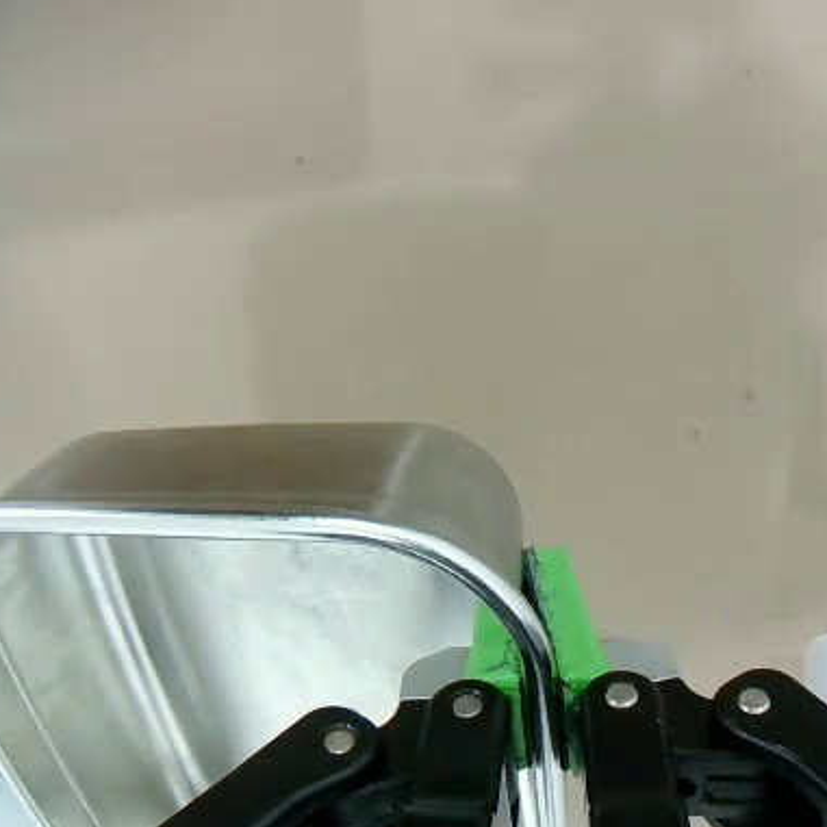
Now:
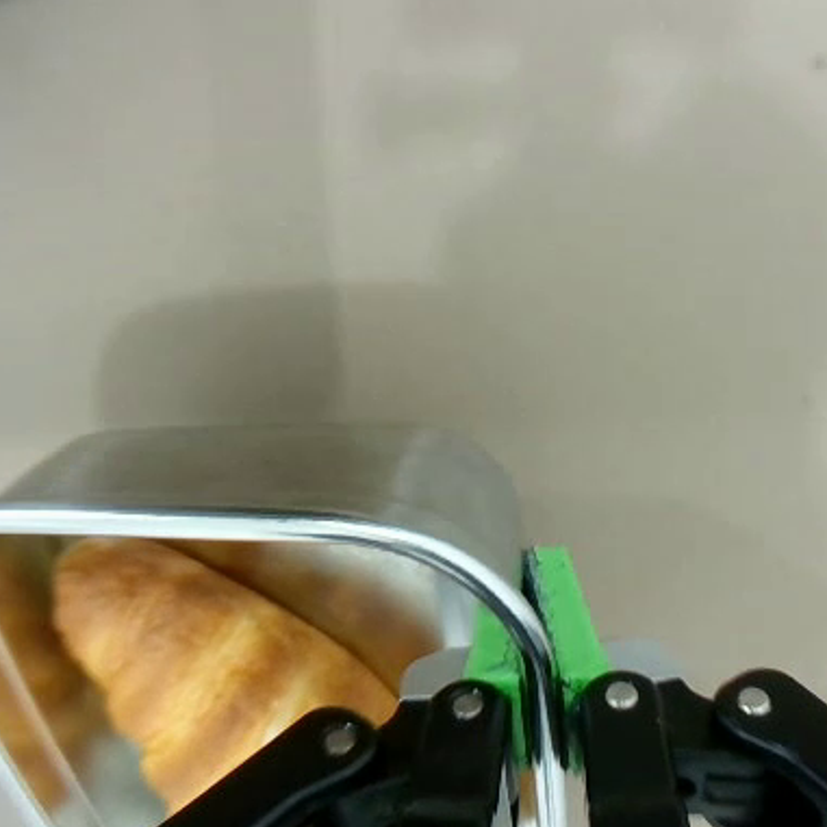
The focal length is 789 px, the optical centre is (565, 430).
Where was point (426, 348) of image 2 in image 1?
[485, 44]
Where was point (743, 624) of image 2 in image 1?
[726, 255]
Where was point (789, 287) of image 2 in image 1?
out of view
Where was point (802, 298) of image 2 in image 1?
[743, 6]
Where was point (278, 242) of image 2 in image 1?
out of view
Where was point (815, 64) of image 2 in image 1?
out of view
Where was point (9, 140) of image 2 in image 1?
out of view
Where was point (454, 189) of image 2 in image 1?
out of view
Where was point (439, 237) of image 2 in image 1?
out of view
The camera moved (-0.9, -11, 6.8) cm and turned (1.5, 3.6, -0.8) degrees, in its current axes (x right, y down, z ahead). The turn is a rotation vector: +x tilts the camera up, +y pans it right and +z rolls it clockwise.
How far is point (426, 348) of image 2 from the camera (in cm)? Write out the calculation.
Same point in image 1: (485, 44)
Lens distortion: too large to triangulate
Depth: about 18.9 cm
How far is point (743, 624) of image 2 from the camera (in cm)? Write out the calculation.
Same point in image 1: (726, 255)
Lens distortion: small
With the camera's turn undone = (726, 255) rotated by (-1.5, -3.6, 0.8) degrees = (676, 280)
Disparity in y = 280 - 624 = -344 px
Pixels from centre = 280 - 430 = -150 px
Depth = (focal length * move down - pixels from centre * move ahead) / disparity = (789 * (-11) - (-150) * 6.8) / (-344) = (-8679 - (-1020)) / (-344) = -7659 / (-344) = 22.3 cm
